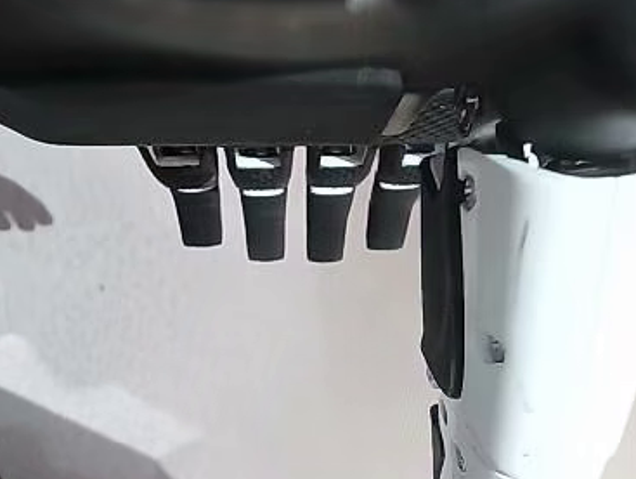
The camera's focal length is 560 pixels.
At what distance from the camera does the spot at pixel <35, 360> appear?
Roughly 58.4 centimeters from the viewpoint.
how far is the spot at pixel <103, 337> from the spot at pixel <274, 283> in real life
About 27.6 centimeters, straight-line.
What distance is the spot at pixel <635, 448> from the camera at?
The camera is 159.6 centimeters from the spot at pixel <635, 448>.
